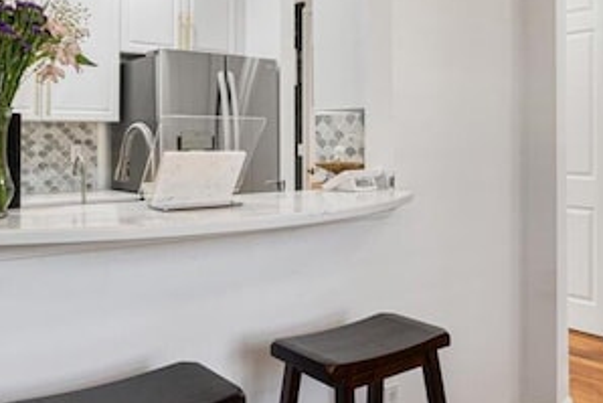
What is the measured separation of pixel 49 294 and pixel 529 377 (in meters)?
2.18

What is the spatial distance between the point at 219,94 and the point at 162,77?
0.37m

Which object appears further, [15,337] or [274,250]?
[274,250]

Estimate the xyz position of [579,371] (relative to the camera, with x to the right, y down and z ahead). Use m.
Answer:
(1.44, 0.88, 3.51)

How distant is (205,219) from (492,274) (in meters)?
1.61

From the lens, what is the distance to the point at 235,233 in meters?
1.62

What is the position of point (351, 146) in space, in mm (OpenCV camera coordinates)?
(180, -210, 2400)

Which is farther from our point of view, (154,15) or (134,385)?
(154,15)

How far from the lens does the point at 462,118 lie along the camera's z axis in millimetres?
2487

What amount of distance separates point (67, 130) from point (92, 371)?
2841 millimetres

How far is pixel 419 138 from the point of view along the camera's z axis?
232cm

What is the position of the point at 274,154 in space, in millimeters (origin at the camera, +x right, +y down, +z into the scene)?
(-181, -299, 3982)

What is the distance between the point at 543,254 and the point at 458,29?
1030mm

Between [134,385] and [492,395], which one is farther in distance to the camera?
[492,395]

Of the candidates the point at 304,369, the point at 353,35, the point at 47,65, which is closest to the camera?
the point at 47,65

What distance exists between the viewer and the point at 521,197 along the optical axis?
9.21 feet

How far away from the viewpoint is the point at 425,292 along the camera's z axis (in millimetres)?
2389

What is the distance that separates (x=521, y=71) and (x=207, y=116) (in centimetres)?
180

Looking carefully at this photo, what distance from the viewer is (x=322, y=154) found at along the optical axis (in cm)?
249

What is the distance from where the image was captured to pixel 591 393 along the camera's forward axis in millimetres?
3219

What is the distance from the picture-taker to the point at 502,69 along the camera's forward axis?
2.67 m

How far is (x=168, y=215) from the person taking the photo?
1516mm

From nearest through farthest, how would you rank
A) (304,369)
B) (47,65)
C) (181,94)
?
(47,65) < (304,369) < (181,94)
